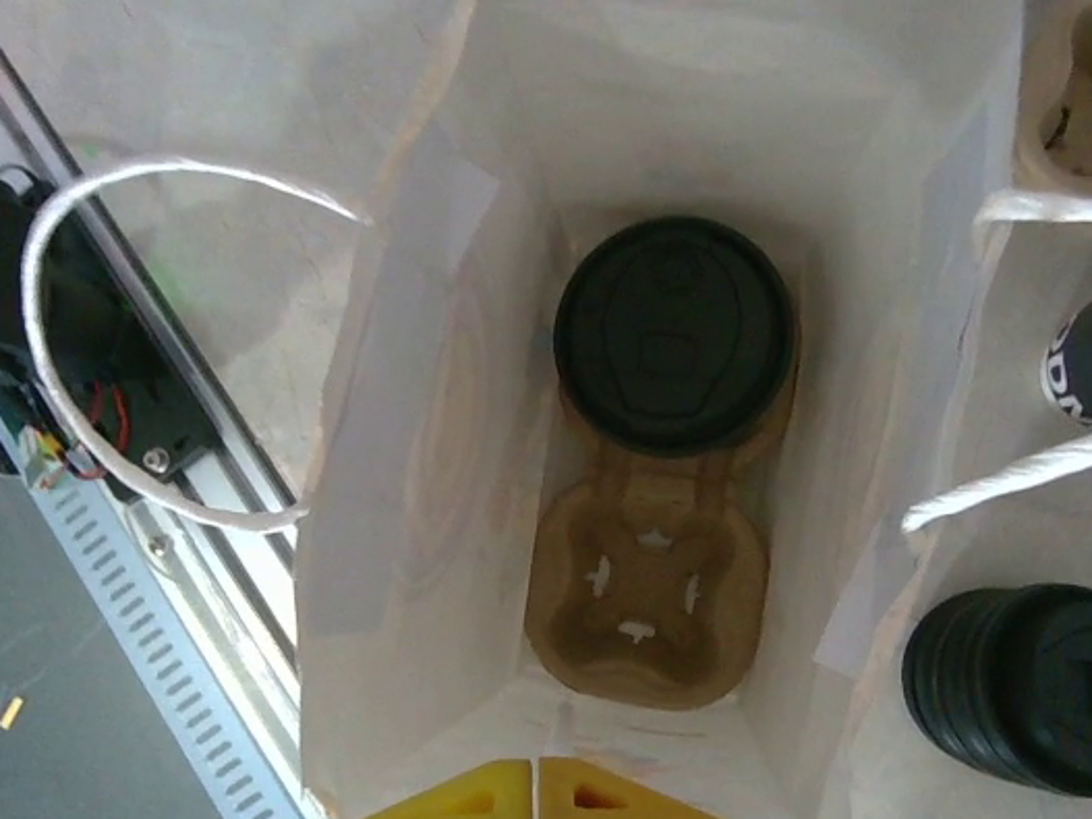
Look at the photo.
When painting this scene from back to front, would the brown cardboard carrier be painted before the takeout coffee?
Yes.
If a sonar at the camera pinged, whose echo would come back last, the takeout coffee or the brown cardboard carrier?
The brown cardboard carrier.
